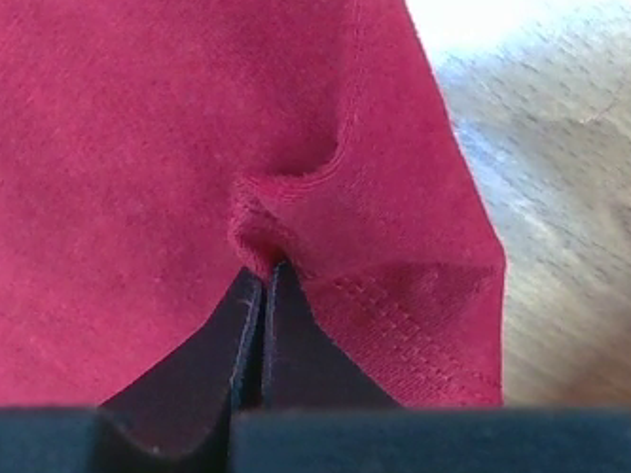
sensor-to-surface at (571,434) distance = 35mm
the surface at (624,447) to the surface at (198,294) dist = 130mm
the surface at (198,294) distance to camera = 158mm
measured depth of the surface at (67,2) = 132mm
